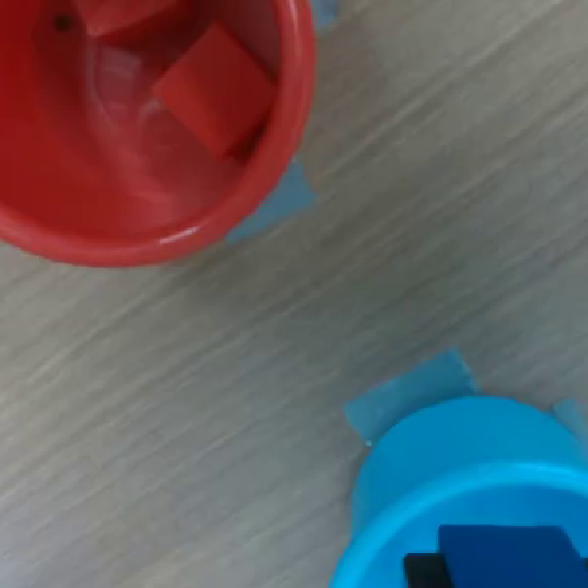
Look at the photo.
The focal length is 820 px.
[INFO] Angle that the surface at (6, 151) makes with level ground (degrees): 84
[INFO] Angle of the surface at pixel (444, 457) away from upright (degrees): 9
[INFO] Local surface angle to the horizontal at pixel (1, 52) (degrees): 87
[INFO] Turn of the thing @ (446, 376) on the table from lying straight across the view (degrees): 29
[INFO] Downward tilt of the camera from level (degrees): 76
